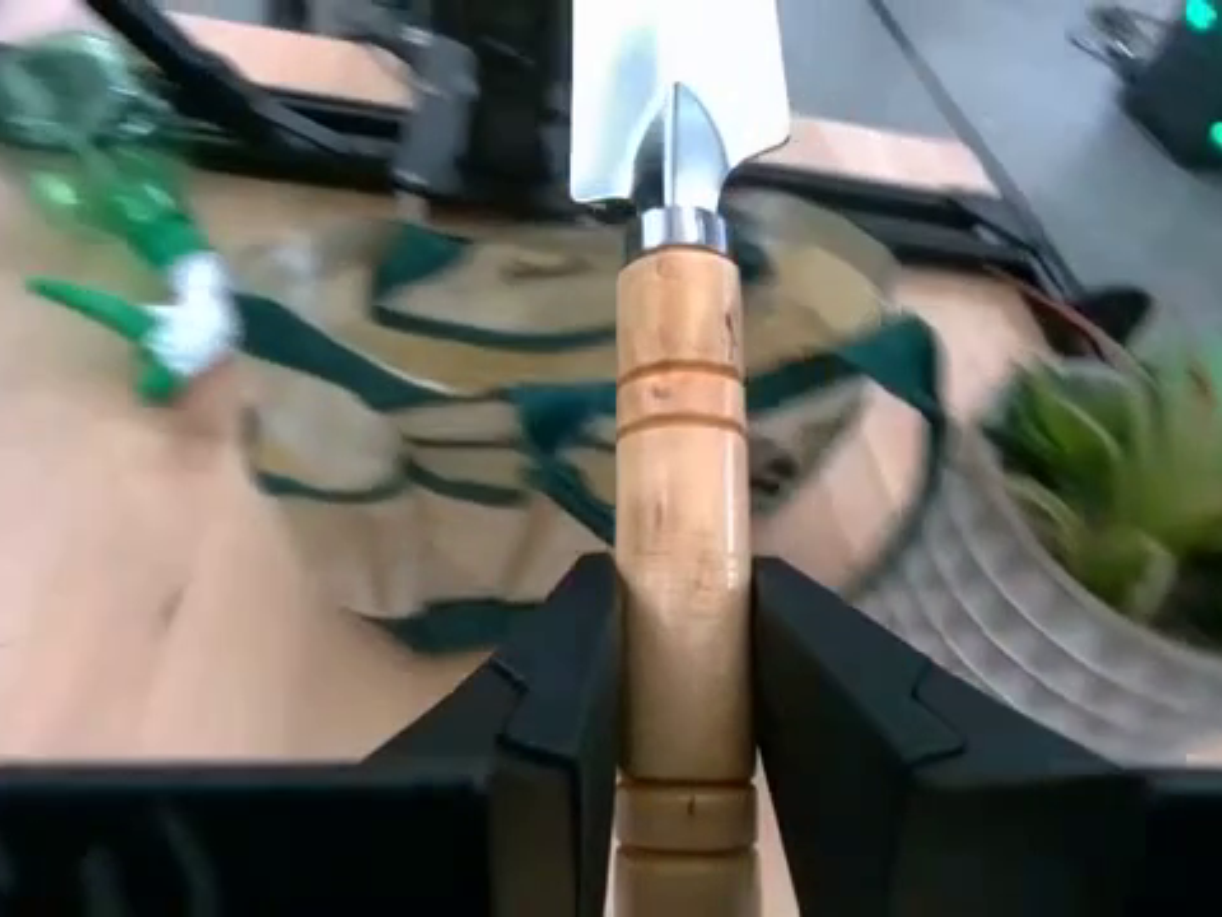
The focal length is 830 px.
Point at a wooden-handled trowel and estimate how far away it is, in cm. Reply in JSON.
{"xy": [681, 113], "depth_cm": 11.6}
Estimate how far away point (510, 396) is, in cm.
21.4
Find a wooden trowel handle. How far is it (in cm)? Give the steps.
Position in the image: (686, 803)
Edge pixels: (625, 582), (747, 582)
Size in the image = 747 - 625 = 122 px
Real size ≈ 1.4 cm
Depth = focal length · real size / size in the image = 830 · 1.4 / 122 = 9.5 cm
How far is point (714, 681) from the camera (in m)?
0.091
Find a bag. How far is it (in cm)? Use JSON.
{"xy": [426, 334], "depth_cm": 25.8}
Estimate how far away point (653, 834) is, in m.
0.087
